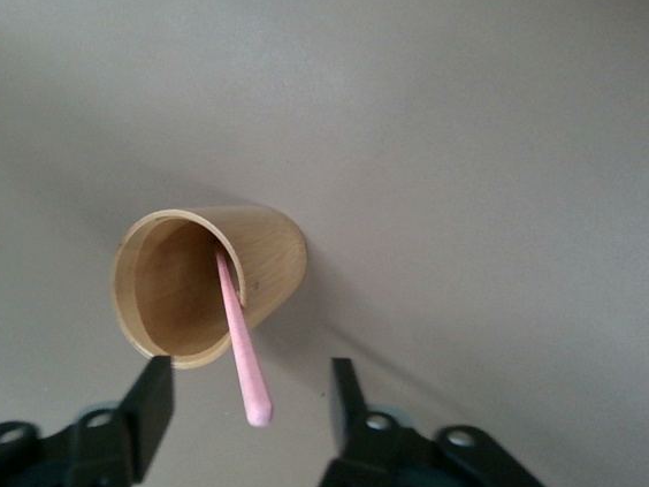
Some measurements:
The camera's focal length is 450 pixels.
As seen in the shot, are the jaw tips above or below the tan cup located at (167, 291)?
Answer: below
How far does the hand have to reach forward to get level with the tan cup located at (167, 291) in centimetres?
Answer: 11.6 cm
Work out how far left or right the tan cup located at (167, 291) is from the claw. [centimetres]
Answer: 6.1 cm to the left
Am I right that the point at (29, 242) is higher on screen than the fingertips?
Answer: yes
